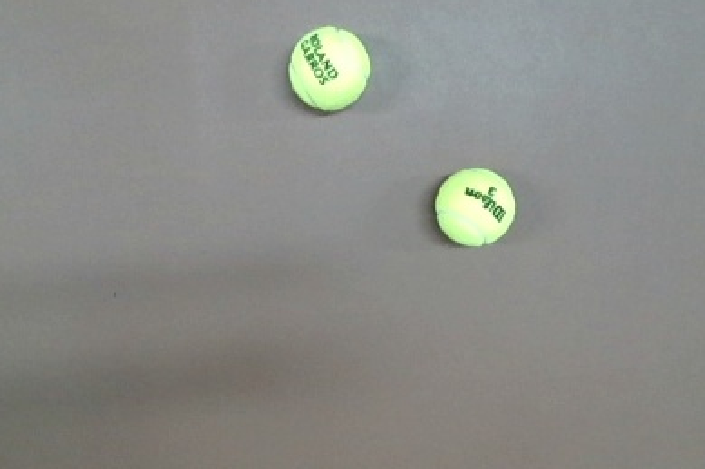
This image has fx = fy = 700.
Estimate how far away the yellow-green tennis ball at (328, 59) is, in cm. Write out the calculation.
True size ≈ 6.7 cm
Opposite edges: (328, 28), (328, 111)
Size in the image = 111 − 28 = 83 px
Distance = focal length × true size ÷ size in the image = 700 × 6.7 ÷ 83 = 56.5 cm
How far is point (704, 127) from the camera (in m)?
0.631
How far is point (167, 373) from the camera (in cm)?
66.8
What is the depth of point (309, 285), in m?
0.655
